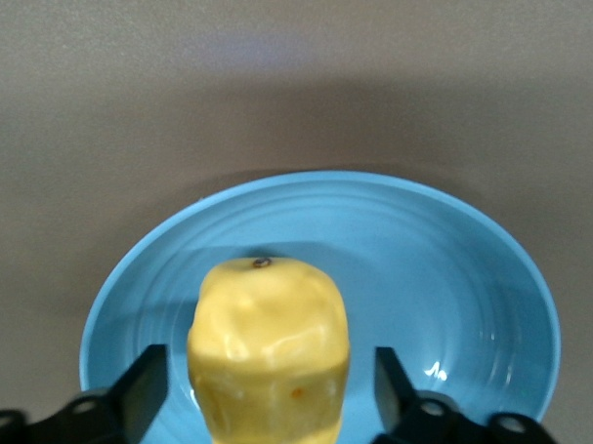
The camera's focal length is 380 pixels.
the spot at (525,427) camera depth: 9.5 cm
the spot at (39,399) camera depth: 18.6 cm
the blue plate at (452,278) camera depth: 16.0 cm
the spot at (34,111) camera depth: 13.7 cm
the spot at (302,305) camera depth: 12.3 cm
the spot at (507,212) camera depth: 15.7 cm
